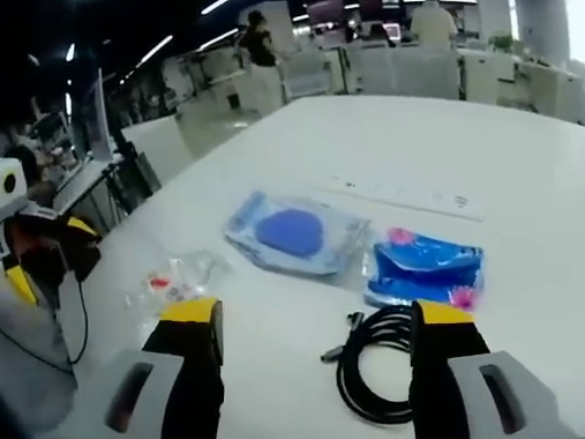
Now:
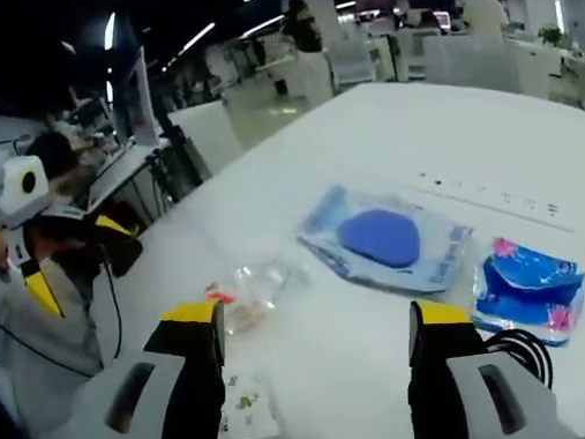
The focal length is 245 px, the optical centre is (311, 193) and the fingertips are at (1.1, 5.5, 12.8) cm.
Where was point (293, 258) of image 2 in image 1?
[218, 251]
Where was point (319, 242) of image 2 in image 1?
[240, 238]
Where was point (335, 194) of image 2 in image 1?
[255, 198]
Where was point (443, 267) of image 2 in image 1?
[339, 254]
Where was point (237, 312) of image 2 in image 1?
[171, 294]
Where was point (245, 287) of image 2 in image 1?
[177, 273]
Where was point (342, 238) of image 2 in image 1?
[258, 234]
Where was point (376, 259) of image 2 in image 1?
[284, 250]
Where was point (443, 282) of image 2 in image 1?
[337, 266]
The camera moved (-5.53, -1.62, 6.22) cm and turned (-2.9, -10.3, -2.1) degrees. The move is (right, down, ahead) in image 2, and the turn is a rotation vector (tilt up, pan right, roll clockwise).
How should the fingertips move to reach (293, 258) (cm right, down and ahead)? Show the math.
In image 1: (218, 251)
Lens distortion: too large to triangulate
Depth by eye ≈ 31.9 cm
Right of the camera = (x − centre x) × depth ÷ focal length = (293 − 311) × 31.9 ÷ 245 = -2.3 cm
Down from the camera = (y − centre y) × depth ÷ focal length = (258 − 193) × 31.9 ÷ 245 = 8.5 cm
Offset = (right, down, depth) − fingertips = (-2.3, 8.5, 31.9) − (1.1, 5.5, 12.8) = (-3.4, 3.0, 19.1) cm
Would closing now pinch that exact spot? no
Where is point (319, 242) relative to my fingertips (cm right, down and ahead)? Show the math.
In image 1: (240, 238)
Lens distortion: too large to triangulate
Depth by eye ≈ 31.6 cm
Right of the camera = (x − centre x) × depth ÷ focal length = (319 − 311) × 31.6 ÷ 245 = 1.0 cm
Down from the camera = (y − centre y) × depth ÷ focal length = (242 − 193) × 31.6 ÷ 245 = 6.3 cm
Offset = (right, down, depth) − fingertips = (1.0, 6.3, 31.6) − (1.1, 5.5, 12.8) = (-0.1, 0.8, 18.8) cm
Would closing now pinch that exact spot? no
